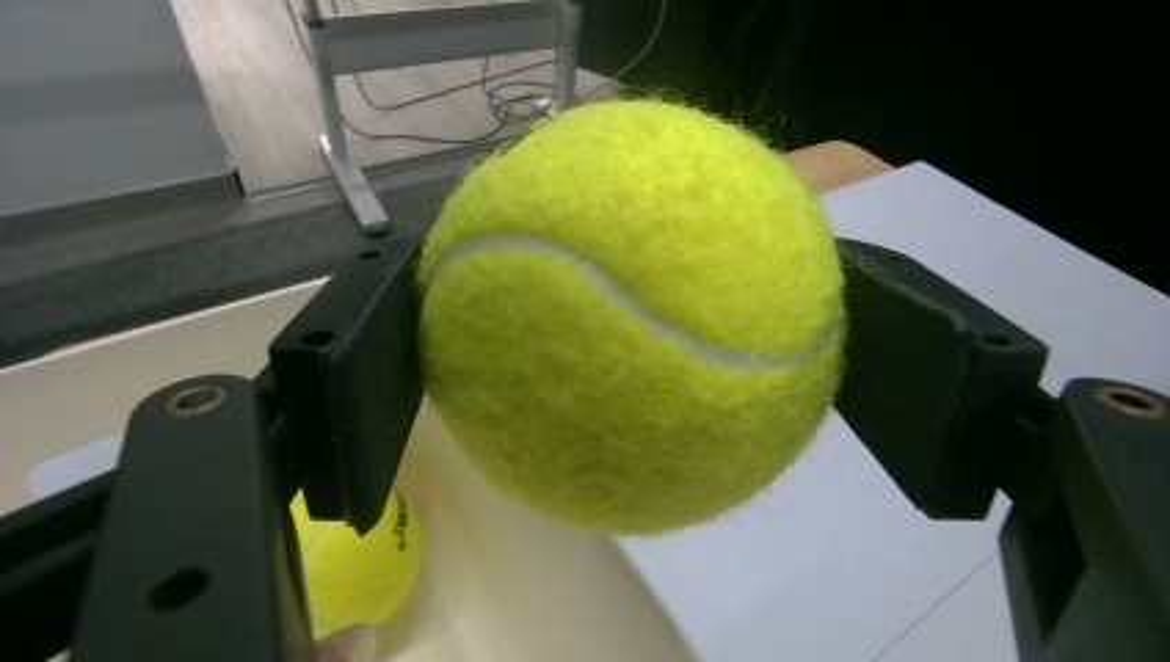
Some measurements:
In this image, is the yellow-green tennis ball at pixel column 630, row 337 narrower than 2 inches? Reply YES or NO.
NO

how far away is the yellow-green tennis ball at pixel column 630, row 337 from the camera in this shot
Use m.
Looks like 0.080 meters.

